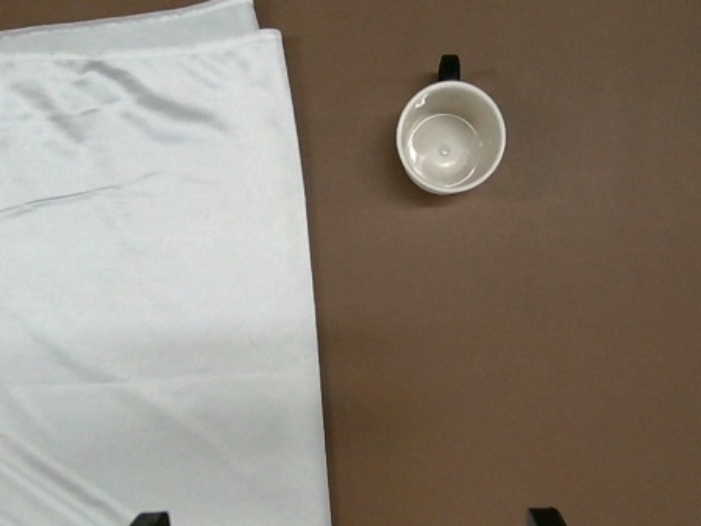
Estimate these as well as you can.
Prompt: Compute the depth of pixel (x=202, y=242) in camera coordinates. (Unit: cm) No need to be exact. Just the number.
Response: 63

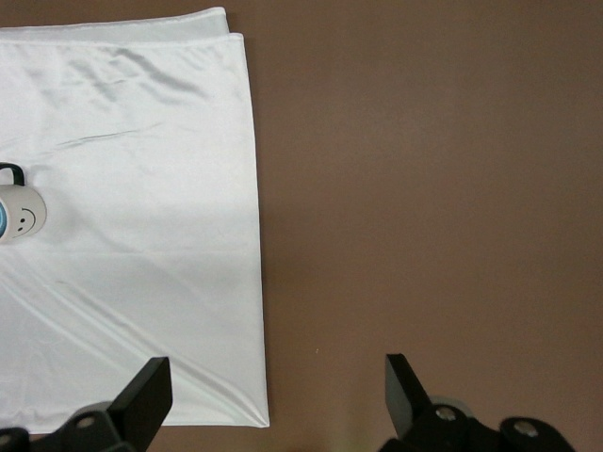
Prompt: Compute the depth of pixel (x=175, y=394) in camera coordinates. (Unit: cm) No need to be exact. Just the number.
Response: 67

